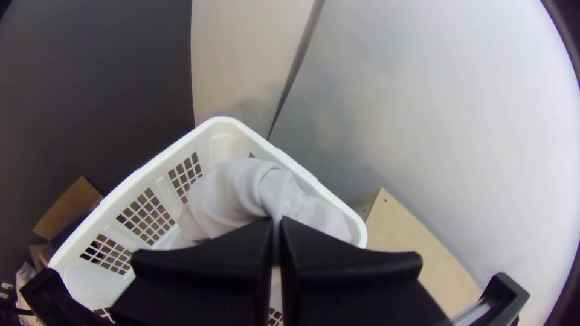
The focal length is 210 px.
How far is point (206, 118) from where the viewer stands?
111.9 cm

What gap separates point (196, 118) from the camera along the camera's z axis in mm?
1214

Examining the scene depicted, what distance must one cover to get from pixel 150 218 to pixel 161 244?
0.11m

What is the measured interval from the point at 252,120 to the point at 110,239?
68.6cm

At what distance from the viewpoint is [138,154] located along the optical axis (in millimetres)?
953

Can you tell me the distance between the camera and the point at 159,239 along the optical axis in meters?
0.47

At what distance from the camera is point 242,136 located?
1.459 ft

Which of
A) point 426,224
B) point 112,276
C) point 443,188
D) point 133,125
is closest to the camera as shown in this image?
point 112,276

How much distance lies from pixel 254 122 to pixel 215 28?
1.423ft

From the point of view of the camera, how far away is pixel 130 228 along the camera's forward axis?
35.9cm

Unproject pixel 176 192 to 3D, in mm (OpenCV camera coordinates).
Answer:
(-230, 59, 443)

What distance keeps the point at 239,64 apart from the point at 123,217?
2.109 feet

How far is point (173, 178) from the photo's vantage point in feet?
1.38

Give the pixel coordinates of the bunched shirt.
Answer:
(238,189)

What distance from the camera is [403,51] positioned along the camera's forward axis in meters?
0.35

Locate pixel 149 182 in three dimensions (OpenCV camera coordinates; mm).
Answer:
(-246, 31, 354)

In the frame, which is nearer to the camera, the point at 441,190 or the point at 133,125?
the point at 441,190

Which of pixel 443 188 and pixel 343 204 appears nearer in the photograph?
pixel 343 204
